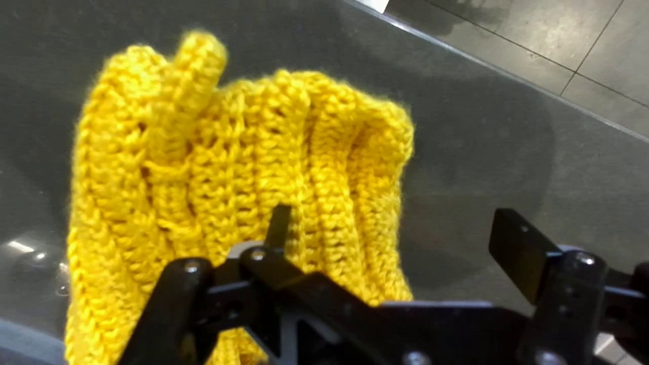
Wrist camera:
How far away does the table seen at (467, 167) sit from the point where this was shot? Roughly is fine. 0.19 metres
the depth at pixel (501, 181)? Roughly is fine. 0.19 metres
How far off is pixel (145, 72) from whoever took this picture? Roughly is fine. 0.14 metres
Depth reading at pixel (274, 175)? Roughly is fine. 0.15 metres
